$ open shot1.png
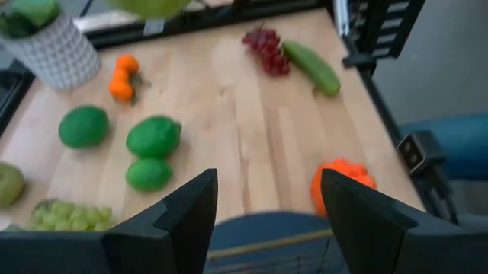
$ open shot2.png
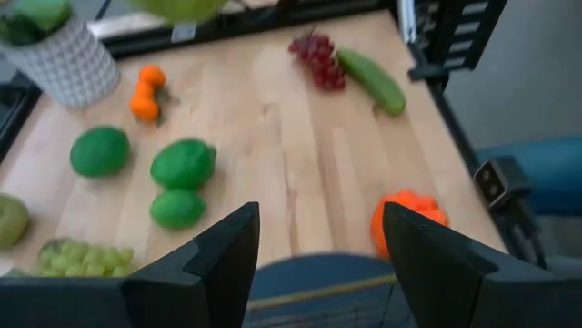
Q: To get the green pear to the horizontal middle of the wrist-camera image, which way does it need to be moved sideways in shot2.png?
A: right
